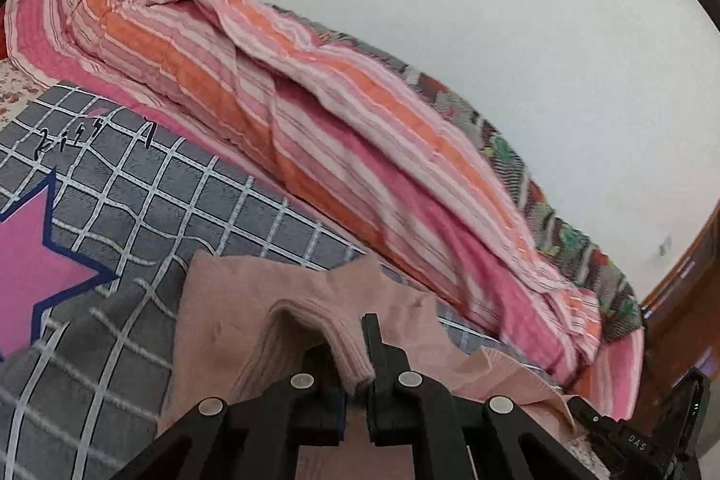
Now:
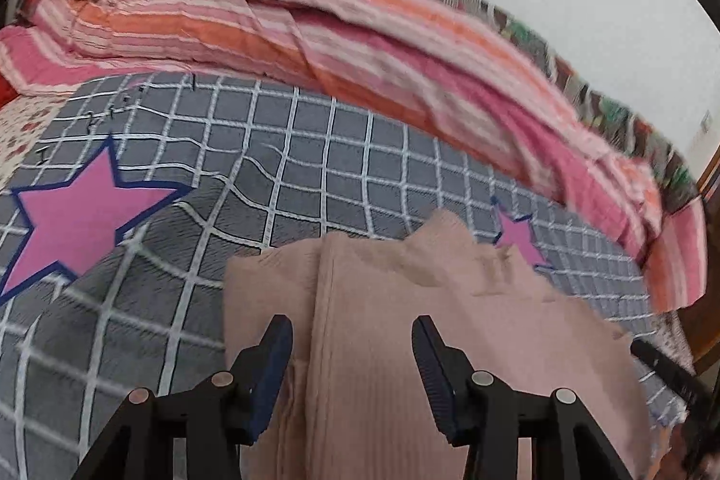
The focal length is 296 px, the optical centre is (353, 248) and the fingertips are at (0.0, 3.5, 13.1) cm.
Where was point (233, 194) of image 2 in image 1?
[153, 303]
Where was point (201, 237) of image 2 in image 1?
[113, 348]
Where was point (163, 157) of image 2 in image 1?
[96, 223]
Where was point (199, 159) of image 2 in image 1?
[131, 238]
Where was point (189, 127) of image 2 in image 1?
[130, 191]
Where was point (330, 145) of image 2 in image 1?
[267, 254]
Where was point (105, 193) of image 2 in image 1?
[32, 249]
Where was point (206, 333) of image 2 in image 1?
[112, 452]
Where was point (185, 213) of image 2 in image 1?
[99, 323]
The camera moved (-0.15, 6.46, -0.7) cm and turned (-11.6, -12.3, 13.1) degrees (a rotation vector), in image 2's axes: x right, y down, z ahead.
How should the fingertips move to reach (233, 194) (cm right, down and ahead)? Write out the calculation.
Same point in image 1: (153, 303)
Lens distortion: too large to triangulate
Estimated depth ≈ 20.2 cm
Right of the camera ≈ -8.8 cm
Down from the camera ≈ -3.9 cm
Offset = (right, down, depth) - fingertips = (-8.8, -3.9, 20.2) - (0.0, 3.5, 13.1) = (-8.8, -7.4, 7.1) cm
Between the fingers? no
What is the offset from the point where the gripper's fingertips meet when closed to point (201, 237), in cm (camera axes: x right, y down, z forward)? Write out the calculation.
Same point in image 1: (113, 348)
Lens distortion: too large to triangulate
Estimated depth ≈ 17.1 cm
Right of the camera ≈ -9.7 cm
Down from the camera ≈ -0.7 cm
Offset = (right, down, depth) - fingertips = (-9.7, -0.7, 17.1) - (0.0, 3.5, 13.1) = (-9.7, -4.2, 4.0) cm
Between the fingers? no
